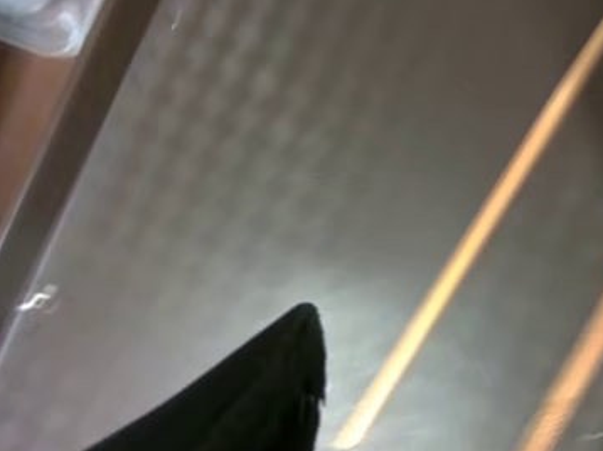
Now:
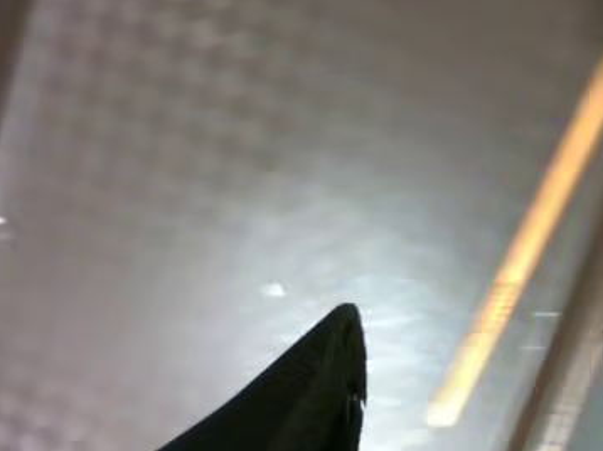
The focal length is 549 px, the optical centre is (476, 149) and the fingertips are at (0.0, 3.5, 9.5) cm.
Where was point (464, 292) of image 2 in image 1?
[509, 410]
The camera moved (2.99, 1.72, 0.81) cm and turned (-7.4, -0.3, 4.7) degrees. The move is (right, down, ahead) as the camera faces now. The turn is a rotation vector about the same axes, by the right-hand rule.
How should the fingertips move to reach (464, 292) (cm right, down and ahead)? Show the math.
Same point in image 1: (509, 410)
Lens distortion: small
With the camera's turn undone = (509, 410) rotated by (7.4, 0.3, -4.7) degrees = (528, 324)
Disparity in x = 528 − 464 = 64 px
Pixels from centre = 528 − 476 = 52 px
Depth = (focal length × move right − pixels from centre × move ahead) ÷ disparity = (549 × 2.99 − 52 × 0.81) ÷ 64 = (1641.51 − 42.12) ÷ 64 = 1599.39 ÷ 64 = 25.0 cm
Right of the camera = (x − centre x) × depth ÷ focal length = (464 − 476) × 25.0 ÷ 549 = -0.5 cm
Down from the camera = (y − centre y) × depth ÷ focal length = (292 − 149) × 25.0 ÷ 549 = 6.5 cm
Offset = (right, down, depth) − fingertips = (-0.5, 6.5, 25.0) − (0.0, 3.5, 9.5) = (-0.5, 3.0, 15.5) cm
Between the fingers? no
